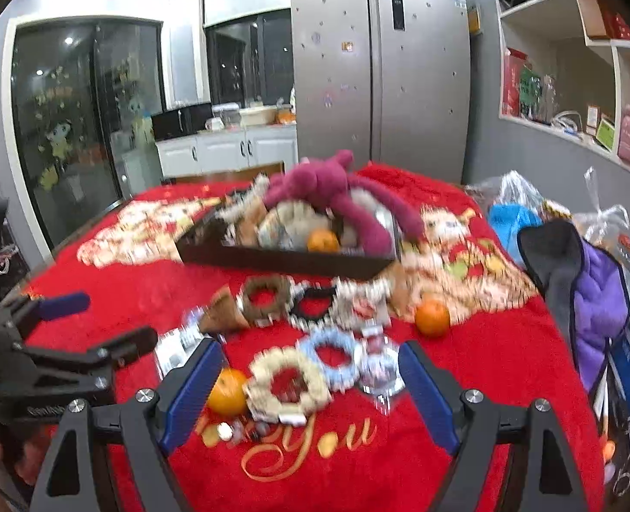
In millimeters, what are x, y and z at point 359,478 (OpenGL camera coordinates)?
(32, -155, -136)

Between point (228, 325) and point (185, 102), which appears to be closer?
point (228, 325)

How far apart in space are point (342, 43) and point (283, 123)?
85.6cm

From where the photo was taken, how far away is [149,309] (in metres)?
0.284

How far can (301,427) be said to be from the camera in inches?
6.84

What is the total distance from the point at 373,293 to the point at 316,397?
10.1cm

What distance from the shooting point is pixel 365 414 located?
181mm

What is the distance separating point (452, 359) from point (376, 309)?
0.094 metres

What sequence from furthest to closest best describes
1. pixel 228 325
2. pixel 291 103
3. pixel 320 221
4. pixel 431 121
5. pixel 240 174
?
pixel 291 103 > pixel 431 121 > pixel 240 174 > pixel 320 221 > pixel 228 325

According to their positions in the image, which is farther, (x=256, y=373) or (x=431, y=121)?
(x=431, y=121)

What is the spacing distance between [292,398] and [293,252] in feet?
0.567

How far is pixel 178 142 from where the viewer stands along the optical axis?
1.811 m

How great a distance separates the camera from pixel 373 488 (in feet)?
0.420

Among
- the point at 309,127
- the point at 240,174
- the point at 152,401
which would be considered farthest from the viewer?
the point at 309,127

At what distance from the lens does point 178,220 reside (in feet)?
1.624

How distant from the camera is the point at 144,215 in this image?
1.753ft

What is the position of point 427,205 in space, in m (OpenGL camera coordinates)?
(0.222, 0.101, -0.483)

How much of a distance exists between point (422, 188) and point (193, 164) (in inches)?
74.84

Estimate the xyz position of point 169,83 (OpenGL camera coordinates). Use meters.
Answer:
(-1.331, 1.626, -1.802)

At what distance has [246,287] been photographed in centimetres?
30.3

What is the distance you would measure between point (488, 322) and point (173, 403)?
30.7cm

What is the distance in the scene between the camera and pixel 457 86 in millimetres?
965
